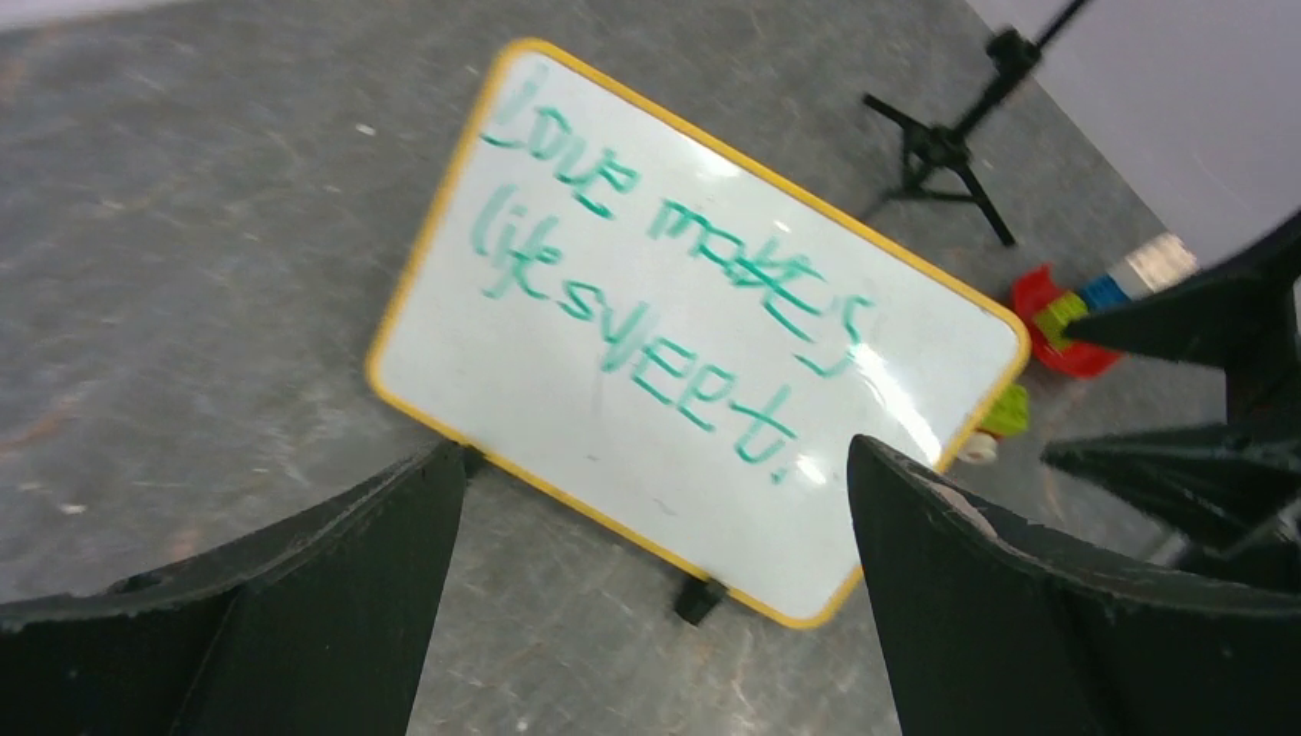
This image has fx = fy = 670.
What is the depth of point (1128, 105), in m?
0.663
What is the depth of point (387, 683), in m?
0.107
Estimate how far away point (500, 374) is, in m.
0.362
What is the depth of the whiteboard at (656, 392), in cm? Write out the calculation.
Actual span ≈ 20.9 cm
Edges: (587, 514), (780, 178)
Apparent span = √((780 - 587)² + (514 - 178)²) = 387 px
Depth = focal length · actual span / apparent span = 670 · 20.9 / 387 = 36.2 cm
